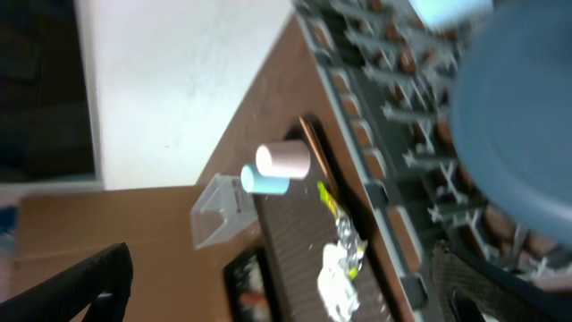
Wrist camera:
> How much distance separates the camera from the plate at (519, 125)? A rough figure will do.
Looks like 182 millimeters.
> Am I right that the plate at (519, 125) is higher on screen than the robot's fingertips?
Yes.
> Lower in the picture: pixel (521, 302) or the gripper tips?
In the picture, pixel (521, 302) appears lower than the gripper tips.
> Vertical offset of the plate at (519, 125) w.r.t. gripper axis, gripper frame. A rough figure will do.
Roughly 15 millimeters up.
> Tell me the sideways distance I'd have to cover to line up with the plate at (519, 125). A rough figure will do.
Approximately 150 millimeters right.
